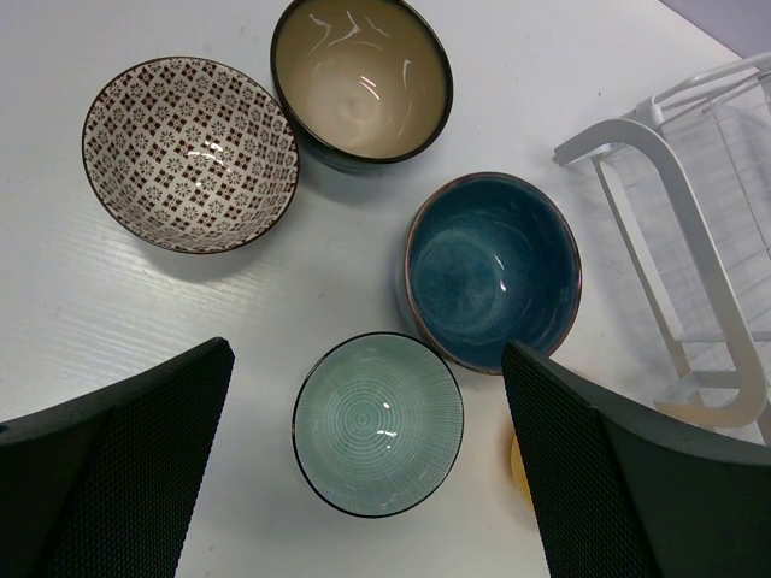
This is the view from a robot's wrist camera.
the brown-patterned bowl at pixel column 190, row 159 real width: 11.4 centimeters
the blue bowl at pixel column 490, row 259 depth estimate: 38.6 centimeters
